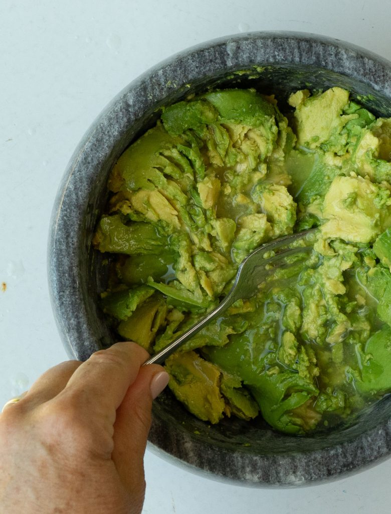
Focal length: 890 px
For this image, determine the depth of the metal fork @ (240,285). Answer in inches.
18.6 in.
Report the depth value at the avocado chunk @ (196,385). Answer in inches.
18.7 in.
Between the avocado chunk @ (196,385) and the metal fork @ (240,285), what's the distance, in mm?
59 mm.
